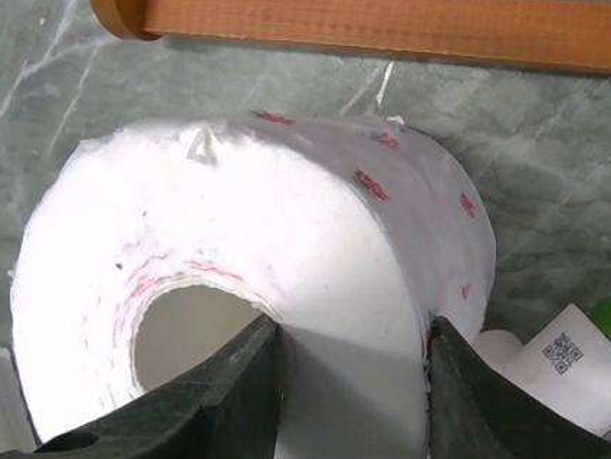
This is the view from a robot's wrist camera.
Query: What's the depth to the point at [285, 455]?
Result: The depth is 138 millimetres.
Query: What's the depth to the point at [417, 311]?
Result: The depth is 121 millimetres.
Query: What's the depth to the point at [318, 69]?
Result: The depth is 242 millimetres.
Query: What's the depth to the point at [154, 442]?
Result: The depth is 71 millimetres.
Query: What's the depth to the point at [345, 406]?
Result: The depth is 129 millimetres.
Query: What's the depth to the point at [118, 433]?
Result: The depth is 79 millimetres.
